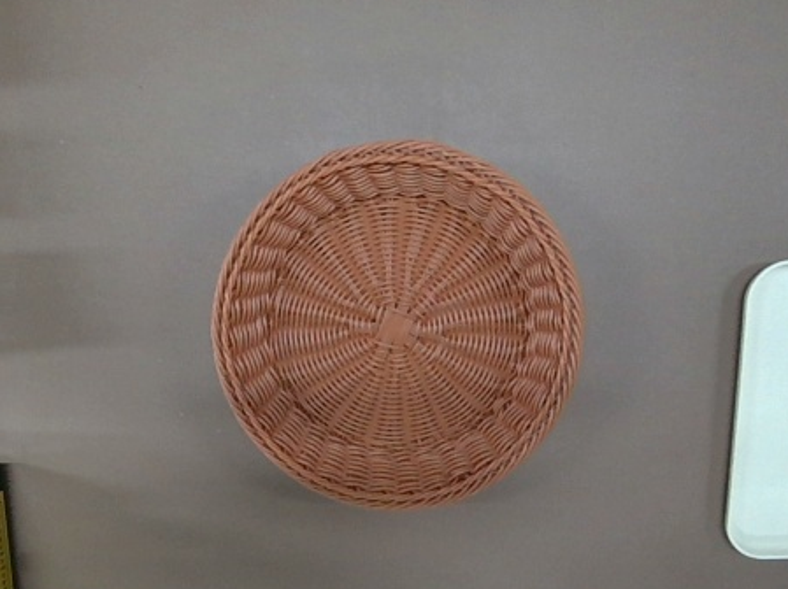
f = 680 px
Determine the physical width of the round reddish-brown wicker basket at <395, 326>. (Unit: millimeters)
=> 288 millimeters, roughly.
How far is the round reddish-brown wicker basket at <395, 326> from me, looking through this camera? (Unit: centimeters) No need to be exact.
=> Around 58 centimeters.
